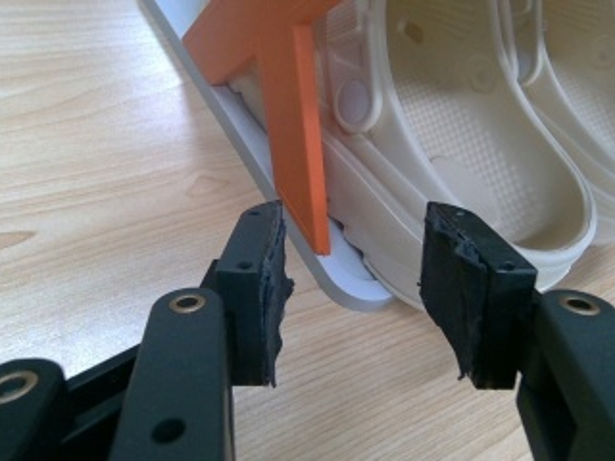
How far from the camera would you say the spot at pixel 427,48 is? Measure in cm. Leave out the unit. 21.5
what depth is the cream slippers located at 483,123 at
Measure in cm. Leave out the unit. 19.2
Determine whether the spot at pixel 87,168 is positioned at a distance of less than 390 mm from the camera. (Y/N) Y
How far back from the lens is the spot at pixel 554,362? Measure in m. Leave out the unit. 0.065
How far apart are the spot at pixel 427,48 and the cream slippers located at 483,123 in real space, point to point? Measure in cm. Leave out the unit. 5.4
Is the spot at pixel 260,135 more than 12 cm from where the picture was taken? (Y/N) Y
